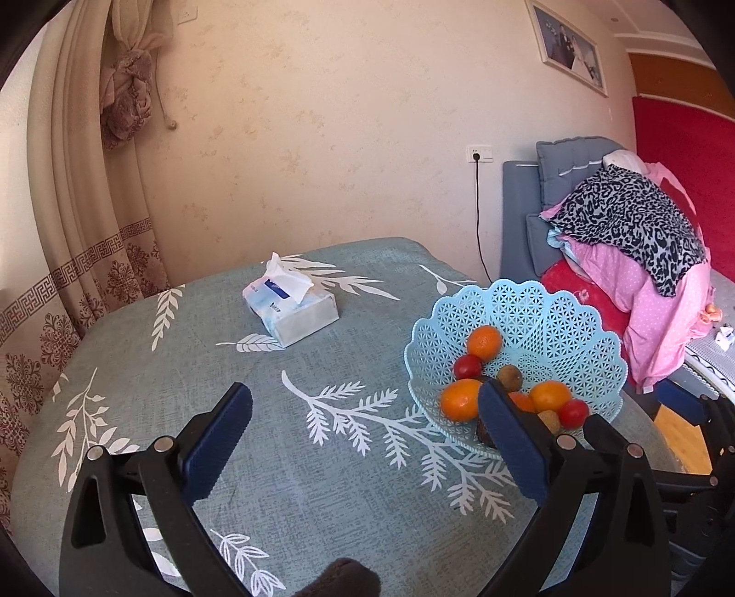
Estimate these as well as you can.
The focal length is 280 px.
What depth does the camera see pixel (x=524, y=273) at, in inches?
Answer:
54.5 inches from the camera.
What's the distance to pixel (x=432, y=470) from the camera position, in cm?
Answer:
The depth is 19.6 centimetres.
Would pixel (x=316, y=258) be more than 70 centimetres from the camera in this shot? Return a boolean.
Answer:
False
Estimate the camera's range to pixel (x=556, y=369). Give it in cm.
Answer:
Roughly 24.6 centimetres from the viewpoint.
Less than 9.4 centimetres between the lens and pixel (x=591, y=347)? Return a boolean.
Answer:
False
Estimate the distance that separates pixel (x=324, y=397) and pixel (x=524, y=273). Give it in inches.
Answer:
~57.9 inches
